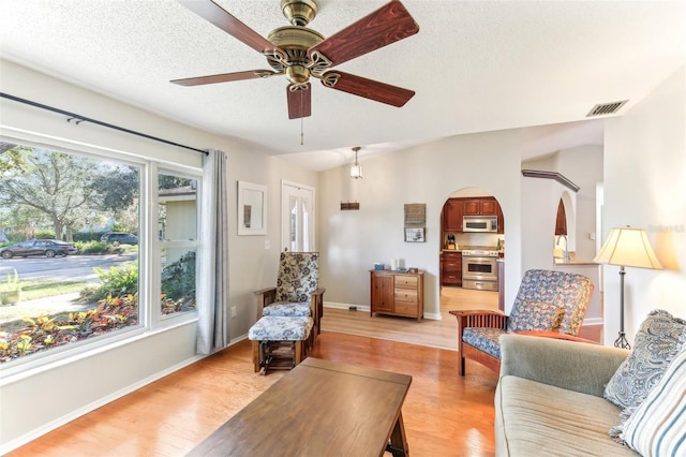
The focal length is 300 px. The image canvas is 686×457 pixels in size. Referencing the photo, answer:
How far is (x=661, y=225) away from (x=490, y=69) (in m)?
1.68

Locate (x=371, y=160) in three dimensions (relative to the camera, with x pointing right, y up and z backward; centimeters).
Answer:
(50, 121, -536)

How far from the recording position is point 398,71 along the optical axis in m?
1.98

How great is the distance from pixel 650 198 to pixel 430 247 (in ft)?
9.15

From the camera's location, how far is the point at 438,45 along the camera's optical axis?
5.55ft

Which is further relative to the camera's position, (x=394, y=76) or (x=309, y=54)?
(x=394, y=76)

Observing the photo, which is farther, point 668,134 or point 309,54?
point 668,134

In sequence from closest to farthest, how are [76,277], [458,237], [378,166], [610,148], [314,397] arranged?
[314,397] < [76,277] < [610,148] < [378,166] < [458,237]

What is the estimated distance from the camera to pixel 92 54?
5.90 feet

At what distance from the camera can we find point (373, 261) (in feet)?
17.4

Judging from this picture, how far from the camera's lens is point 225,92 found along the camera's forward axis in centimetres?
231

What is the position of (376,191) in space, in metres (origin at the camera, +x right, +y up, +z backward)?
(0.59, 0.65, -5.32)

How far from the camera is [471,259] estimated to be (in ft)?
24.0

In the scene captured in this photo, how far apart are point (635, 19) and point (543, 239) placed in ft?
11.4

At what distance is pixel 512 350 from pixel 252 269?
308 cm

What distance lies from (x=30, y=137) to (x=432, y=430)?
337 centimetres

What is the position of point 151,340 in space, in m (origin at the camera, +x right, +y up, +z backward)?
(-1.75, -1.02, -2.76)

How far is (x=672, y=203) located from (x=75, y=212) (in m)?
4.29

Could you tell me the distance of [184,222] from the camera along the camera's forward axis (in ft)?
10.5

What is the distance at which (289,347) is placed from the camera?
338 centimetres

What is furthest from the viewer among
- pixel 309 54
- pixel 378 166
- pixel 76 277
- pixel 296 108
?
pixel 378 166

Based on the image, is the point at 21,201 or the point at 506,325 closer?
the point at 21,201

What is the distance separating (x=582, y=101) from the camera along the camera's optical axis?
7.98 feet
